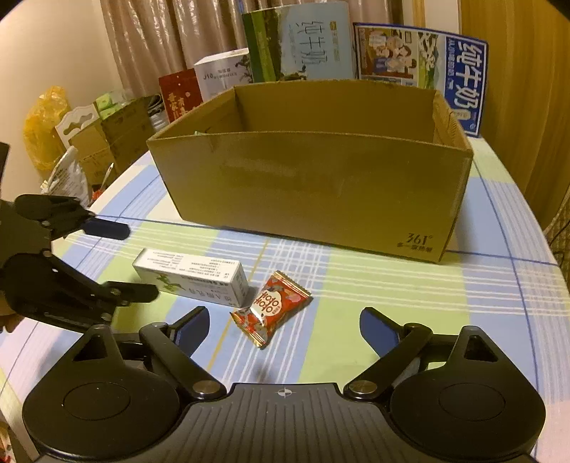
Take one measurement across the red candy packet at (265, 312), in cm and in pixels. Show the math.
Actual size ≈ 6.5 cm
Edge pixels: (245, 333), (295, 282)
Size in the image = sqrt((295 - 245)^2 + (333 - 282)^2) = 71 px
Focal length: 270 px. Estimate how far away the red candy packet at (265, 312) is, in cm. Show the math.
Distance = focal length * actual size / size in the image = 270 * 6.5 / 71 = 24.7 cm
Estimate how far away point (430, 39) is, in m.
0.335
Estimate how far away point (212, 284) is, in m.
0.233
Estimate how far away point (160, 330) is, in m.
0.085
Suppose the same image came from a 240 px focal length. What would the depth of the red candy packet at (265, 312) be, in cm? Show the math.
Distance = focal length * actual size / size in the image = 240 * 6.5 / 71 = 22.0 cm
